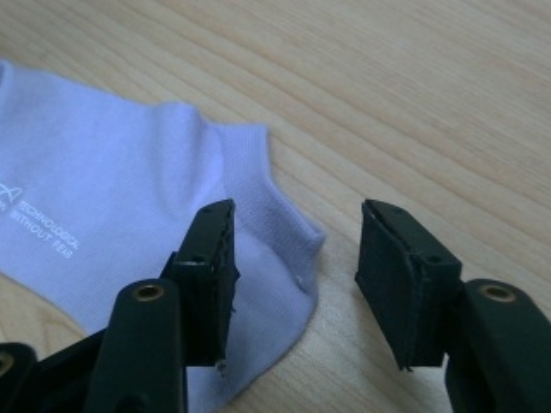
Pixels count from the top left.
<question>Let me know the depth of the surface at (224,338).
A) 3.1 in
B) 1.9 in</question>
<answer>A)</answer>
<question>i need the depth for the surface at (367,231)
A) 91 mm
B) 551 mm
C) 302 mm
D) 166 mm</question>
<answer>A)</answer>
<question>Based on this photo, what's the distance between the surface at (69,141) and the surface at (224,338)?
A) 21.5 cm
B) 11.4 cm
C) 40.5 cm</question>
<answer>B)</answer>
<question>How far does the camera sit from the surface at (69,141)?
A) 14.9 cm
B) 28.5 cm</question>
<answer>A)</answer>
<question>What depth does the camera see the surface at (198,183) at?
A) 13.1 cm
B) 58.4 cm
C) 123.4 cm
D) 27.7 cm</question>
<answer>A)</answer>
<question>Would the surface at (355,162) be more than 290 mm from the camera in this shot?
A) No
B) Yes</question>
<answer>A)</answer>
